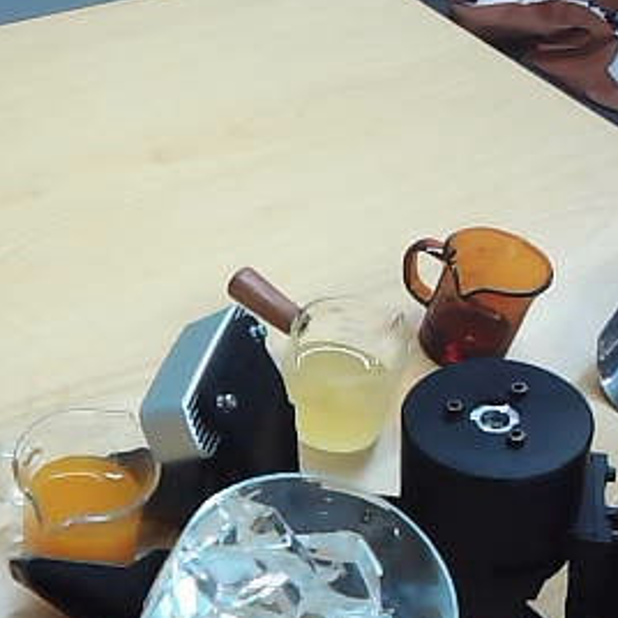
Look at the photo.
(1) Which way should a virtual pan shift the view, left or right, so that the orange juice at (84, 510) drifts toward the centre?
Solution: Left
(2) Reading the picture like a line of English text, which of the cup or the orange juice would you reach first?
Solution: The orange juice
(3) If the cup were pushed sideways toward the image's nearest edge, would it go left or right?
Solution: Right
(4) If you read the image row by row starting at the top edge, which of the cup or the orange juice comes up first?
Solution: The cup
